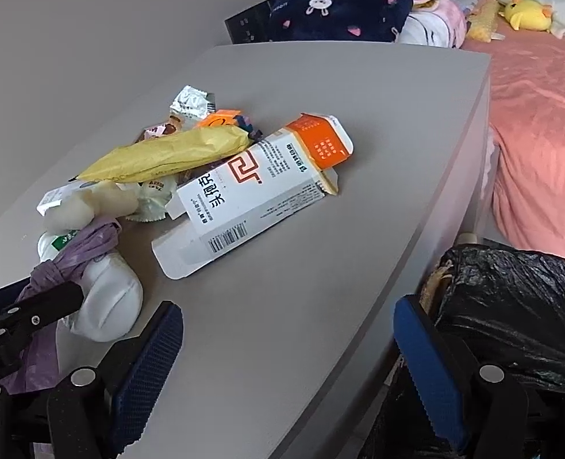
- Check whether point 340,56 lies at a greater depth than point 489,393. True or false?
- True
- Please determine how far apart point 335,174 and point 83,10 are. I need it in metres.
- 0.472m
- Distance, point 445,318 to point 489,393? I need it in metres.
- 0.259m
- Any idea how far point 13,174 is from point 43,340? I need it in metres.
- 0.374m
